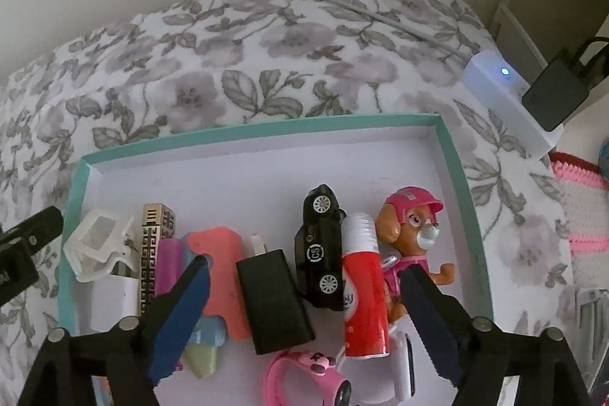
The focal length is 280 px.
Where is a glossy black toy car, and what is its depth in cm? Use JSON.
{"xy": [320, 250], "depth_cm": 14.9}
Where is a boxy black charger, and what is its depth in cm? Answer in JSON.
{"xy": [274, 300], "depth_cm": 13.1}
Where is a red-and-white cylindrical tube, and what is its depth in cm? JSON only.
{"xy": [363, 287], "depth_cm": 12.5}
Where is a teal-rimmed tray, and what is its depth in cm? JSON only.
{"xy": [458, 181], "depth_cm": 17.2}
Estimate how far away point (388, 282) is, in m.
0.147
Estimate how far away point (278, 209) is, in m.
0.191
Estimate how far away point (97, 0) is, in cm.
30.1
